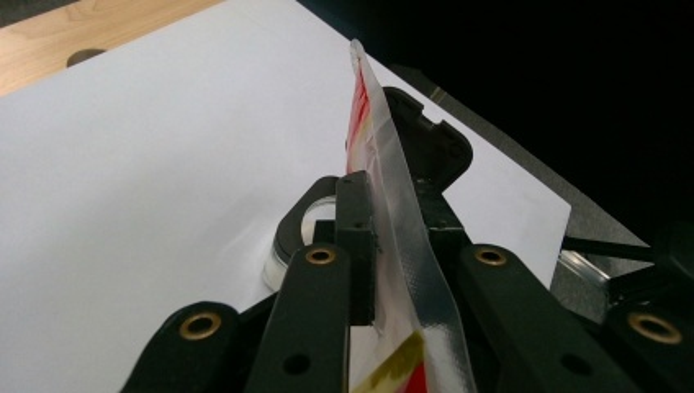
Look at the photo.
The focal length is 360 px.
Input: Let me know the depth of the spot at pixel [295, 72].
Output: 41.2 cm.
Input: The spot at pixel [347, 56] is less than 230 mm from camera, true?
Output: Nope.
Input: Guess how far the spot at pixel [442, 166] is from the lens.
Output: 21.6 cm.
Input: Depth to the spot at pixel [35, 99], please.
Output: 29.9 cm.
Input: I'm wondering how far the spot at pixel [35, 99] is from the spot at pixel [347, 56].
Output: 32.3 cm.
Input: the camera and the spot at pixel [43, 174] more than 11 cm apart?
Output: Yep.
